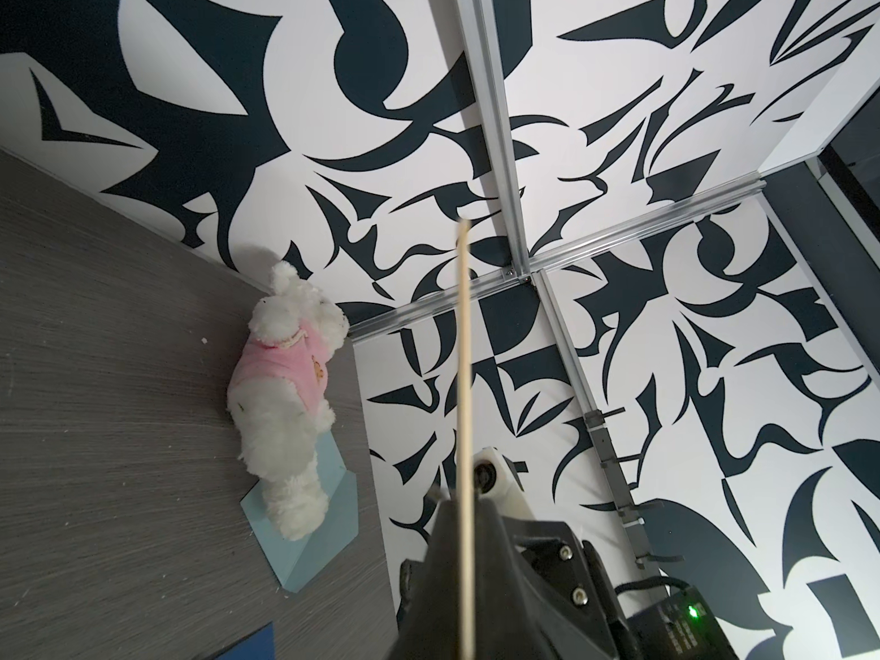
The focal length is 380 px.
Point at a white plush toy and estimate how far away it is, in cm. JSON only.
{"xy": [278, 409], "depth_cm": 36.1}
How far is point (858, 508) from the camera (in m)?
0.625
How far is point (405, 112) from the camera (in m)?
0.426
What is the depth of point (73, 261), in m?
0.335
